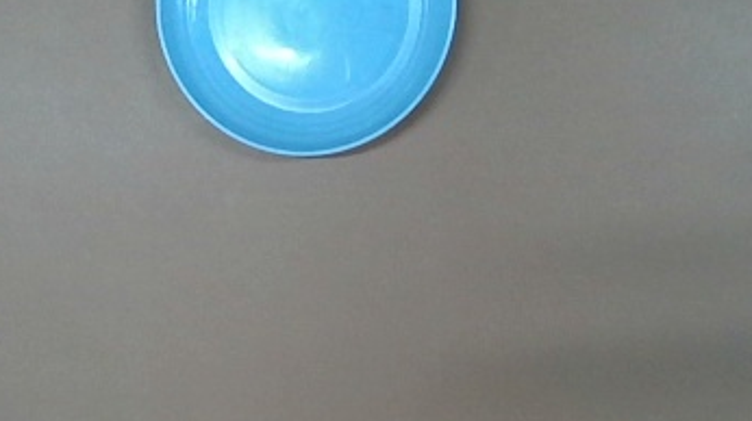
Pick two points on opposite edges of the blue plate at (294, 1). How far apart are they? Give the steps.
Actual size ≈ 19.7 cm
Opposite edges: (157, 1), (455, 1)
Apparent size = 455 - 157 = 298 px
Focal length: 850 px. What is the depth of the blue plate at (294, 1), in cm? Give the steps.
Depth = focal length · actual size / apparent size = 850 · 19.7 / 298 = 56.2 cm
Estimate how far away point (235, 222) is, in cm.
59.9
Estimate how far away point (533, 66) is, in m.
0.569
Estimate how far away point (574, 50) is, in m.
0.566
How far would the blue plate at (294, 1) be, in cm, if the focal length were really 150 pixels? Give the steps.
Depth = focal length · actual size / apparent size = 150 · 19.7 / 298 = 9.9 cm
